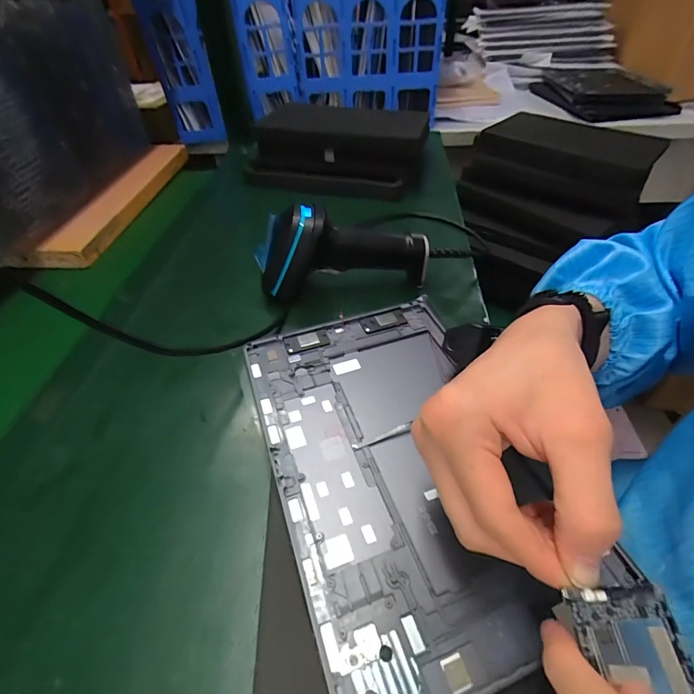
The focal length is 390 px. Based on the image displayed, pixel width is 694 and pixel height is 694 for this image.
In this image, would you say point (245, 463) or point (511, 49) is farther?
point (511, 49)

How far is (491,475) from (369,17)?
0.728 meters

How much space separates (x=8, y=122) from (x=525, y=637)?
27.72 inches

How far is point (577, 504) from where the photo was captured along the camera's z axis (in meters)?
0.149

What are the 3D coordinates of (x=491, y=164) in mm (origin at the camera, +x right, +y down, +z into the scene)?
(236, -297, 635)

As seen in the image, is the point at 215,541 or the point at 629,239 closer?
the point at 215,541

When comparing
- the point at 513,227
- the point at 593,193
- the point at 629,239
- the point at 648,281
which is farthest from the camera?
the point at 513,227

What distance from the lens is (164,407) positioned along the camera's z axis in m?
0.309

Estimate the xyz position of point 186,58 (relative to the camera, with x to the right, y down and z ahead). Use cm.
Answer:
(-27.8, -50.0, 67.5)

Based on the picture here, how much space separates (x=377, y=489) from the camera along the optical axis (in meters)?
0.243

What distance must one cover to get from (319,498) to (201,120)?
30.73 inches

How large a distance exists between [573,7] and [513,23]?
0.411 ft

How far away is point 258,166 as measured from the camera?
0.579m

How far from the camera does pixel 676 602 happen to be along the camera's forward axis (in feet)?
0.675

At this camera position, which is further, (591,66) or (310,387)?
(591,66)

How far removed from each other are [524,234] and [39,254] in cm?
68.4

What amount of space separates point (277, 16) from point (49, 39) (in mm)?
336

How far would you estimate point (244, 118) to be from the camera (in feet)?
2.217

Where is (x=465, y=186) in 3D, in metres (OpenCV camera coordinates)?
(0.203, -0.274, 0.666)

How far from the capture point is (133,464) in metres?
0.278

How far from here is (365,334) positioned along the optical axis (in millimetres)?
335

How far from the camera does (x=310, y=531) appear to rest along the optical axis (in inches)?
8.83

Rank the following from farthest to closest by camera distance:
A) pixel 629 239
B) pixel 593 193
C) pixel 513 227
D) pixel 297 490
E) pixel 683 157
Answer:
pixel 683 157, pixel 513 227, pixel 593 193, pixel 629 239, pixel 297 490
